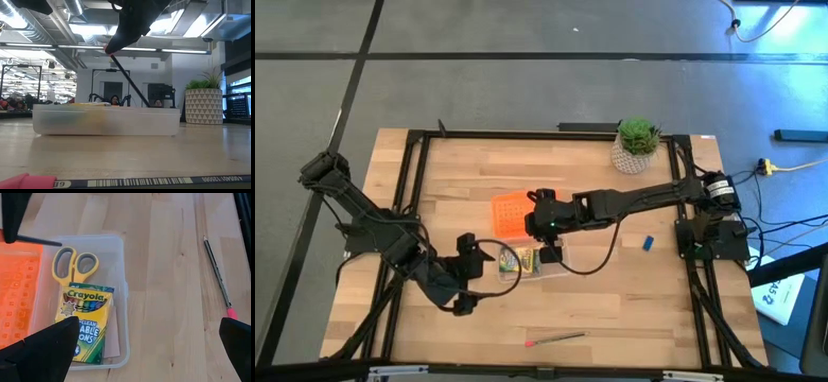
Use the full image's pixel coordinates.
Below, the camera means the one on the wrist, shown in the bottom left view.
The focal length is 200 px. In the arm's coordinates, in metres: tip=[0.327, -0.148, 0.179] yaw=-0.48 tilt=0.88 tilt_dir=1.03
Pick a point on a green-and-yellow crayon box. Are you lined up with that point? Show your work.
Green-and-yellow crayon box: at (88, 323)
Going straight down, the gripper lands at: (130, 376)
Gap right in the picture: about -0.058 m
Gap up in the picture: about 0.059 m
Picture right, in the arm's axes = (cos(yaw), sin(yaw)) = (cos(-0.48), sin(-0.48)) = (0.887, -0.462)
Picture up, in the arm's axes = (-sin(yaw), cos(yaw)) = (0.462, 0.887)
Move = gap right * picture right + gap up * picture up = -0.058 * (0.887, -0.462) + 0.059 * (0.462, 0.887) = (-0.024, 0.079) m
New position = tip + move = (0.327, -0.148) + (-0.024, 0.079) = (0.303, -0.069) m
Distance to move = sqrt((-0.024)^2 + 0.079^2) = 0.083 m
Lined up (within 0.02 m)? 0.083 >= 0.02, so no
